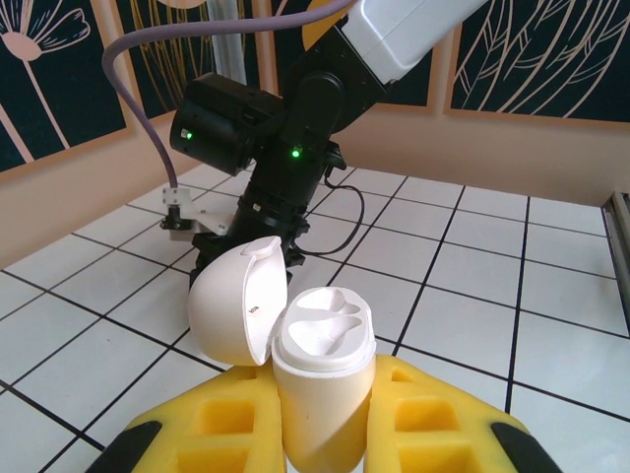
[request] Please tell me the depth of the spot at column 348, row 209 as seen from the camera.
[reply] Seen from the camera, the spot at column 348, row 209 lies at a depth of 608 mm.
[request] Is the spot at column 453, row 197 less than 500 mm away from where the picture was taken?
[reply] no
[request] Need depth of the spot at column 365, row 69 from the camera.
[reply] In this image, the depth of the spot at column 365, row 69 is roughly 259 mm.
[request] Camera distance of the spot at column 511, row 319?
[reply] In camera coordinates, the spot at column 511, row 319 has a depth of 397 mm.
[request] depth of the spot at column 46, row 50
[reply] The spot at column 46, row 50 sits 510 mm from the camera.
